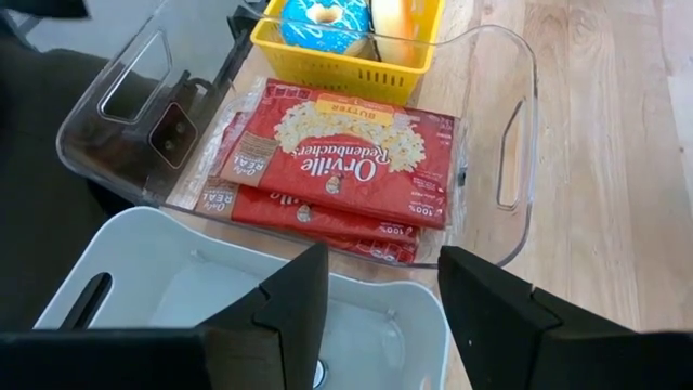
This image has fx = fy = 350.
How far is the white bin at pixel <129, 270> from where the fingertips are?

Approx. 181 mm.

